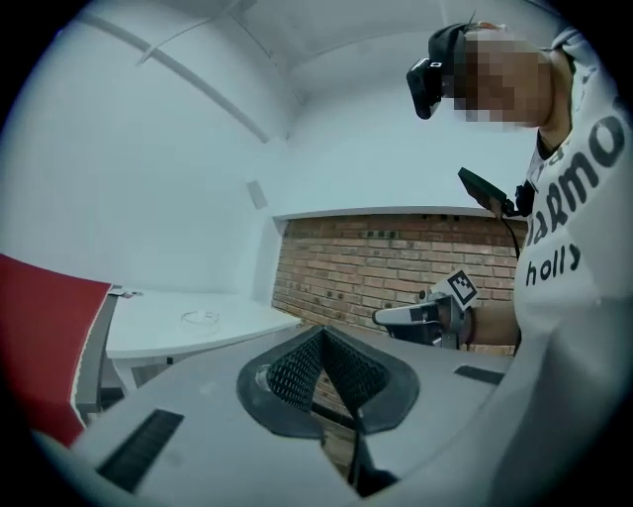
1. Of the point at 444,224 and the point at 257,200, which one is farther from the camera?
point at 257,200
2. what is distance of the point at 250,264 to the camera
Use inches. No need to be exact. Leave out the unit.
44
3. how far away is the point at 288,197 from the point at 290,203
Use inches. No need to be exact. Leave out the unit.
3
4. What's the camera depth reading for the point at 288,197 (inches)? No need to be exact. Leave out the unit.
44
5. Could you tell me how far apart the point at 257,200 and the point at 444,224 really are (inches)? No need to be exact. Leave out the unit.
52
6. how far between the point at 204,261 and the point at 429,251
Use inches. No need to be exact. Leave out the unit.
53
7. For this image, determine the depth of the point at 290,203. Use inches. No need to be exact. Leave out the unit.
43
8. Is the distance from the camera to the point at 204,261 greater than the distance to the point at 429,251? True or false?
True.
